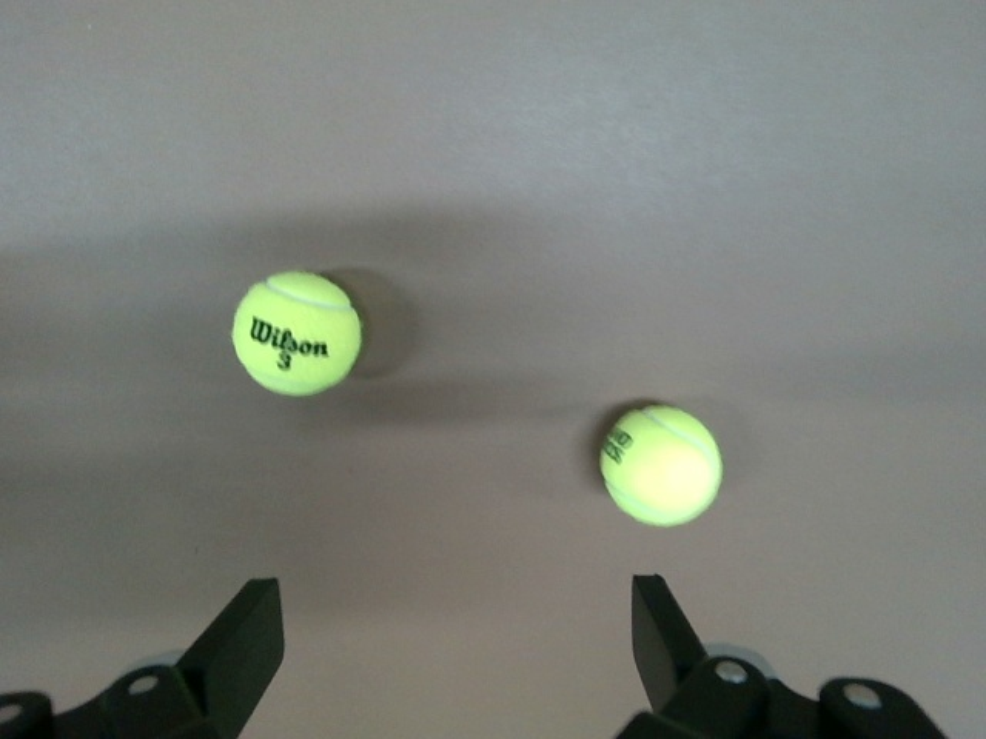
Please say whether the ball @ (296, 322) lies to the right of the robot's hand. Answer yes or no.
No
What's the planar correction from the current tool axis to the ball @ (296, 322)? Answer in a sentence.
The alignment correction needed for the ball @ (296, 322) in the gripper frame is 91 mm left and 68 mm up.
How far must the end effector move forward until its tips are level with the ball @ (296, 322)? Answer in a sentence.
Ignoring sideways offset, the ball @ (296, 322) is ahead of the fingertips along the gripper's pointing direction by 153 mm.
